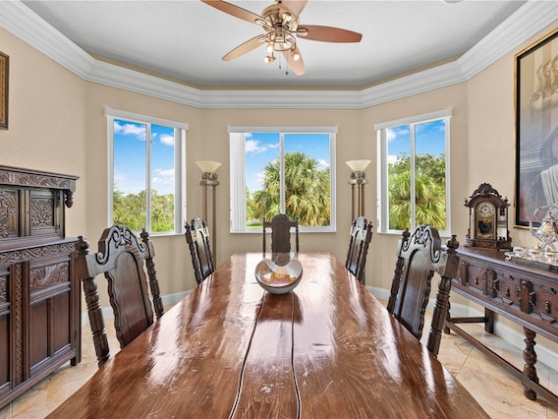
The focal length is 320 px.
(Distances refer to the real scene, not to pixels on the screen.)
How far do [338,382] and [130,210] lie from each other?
3.75 metres

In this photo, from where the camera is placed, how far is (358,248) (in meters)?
2.52

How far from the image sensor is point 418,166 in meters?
4.02

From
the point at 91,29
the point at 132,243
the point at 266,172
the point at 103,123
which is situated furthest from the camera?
the point at 266,172

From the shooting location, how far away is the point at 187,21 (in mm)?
3004

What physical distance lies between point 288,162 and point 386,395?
3999 mm

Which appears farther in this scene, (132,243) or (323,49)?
(323,49)

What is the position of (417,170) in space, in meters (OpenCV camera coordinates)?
(1.78, -0.50, 4.03)

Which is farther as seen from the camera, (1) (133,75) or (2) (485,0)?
(1) (133,75)

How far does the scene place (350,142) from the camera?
4.50 metres

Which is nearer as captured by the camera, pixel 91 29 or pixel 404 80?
pixel 91 29

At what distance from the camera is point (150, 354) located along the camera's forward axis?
1006 mm

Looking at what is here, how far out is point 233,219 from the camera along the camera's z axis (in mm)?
4544

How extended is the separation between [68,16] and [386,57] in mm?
3229

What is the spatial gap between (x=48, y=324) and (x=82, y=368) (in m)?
0.51

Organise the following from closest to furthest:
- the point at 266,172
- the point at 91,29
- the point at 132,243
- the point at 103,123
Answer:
the point at 132,243
the point at 91,29
the point at 103,123
the point at 266,172

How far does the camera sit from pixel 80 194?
3.53 m

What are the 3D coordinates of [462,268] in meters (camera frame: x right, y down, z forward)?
(1.56, 0.50, 2.65)

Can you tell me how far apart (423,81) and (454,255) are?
3408 mm

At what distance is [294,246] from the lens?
445 centimetres

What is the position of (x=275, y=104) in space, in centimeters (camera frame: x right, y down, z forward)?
(-4, -146, 445)

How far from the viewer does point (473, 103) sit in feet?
11.2

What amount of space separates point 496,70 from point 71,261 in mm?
4166
